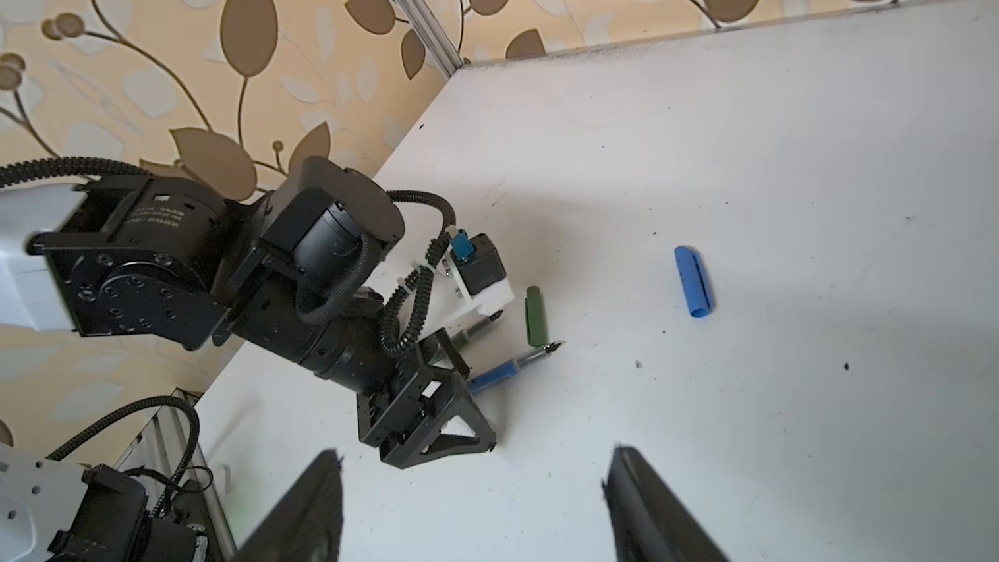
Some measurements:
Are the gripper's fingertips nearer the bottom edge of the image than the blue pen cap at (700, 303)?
yes
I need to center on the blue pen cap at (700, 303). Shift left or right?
right
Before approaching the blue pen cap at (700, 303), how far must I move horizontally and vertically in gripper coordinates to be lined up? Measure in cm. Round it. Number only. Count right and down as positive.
[17, 11]
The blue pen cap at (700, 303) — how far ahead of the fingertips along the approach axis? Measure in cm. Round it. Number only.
20
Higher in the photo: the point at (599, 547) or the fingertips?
the fingertips
